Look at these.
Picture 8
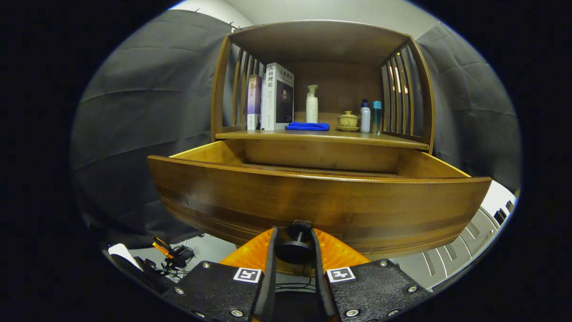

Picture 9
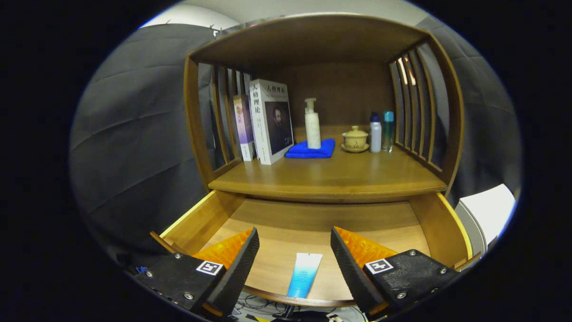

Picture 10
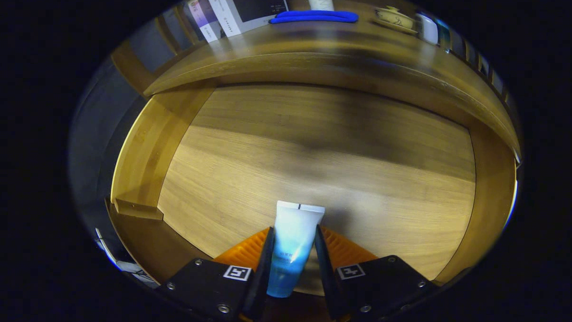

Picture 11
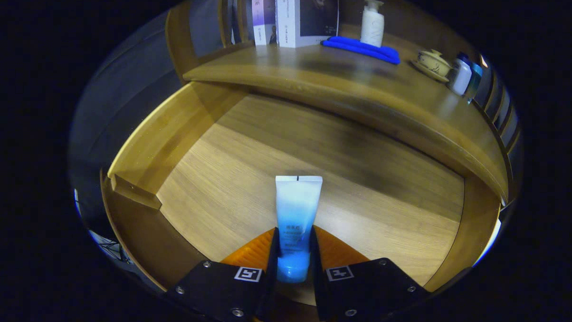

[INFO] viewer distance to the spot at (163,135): 171mm.
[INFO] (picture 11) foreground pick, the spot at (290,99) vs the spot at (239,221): The spot at (239,221).
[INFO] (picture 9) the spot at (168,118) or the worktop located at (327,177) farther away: The spot at (168,118).
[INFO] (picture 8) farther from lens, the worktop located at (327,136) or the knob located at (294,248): The worktop.
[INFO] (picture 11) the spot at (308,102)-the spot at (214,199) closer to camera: The spot at (214,199).
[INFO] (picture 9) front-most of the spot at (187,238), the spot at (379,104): The spot at (187,238).
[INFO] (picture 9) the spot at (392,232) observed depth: 235mm.
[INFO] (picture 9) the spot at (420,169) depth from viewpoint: 266mm.
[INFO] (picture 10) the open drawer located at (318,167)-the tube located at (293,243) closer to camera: The tube.
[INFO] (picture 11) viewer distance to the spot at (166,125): 170mm.
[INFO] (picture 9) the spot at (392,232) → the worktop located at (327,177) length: 205mm.
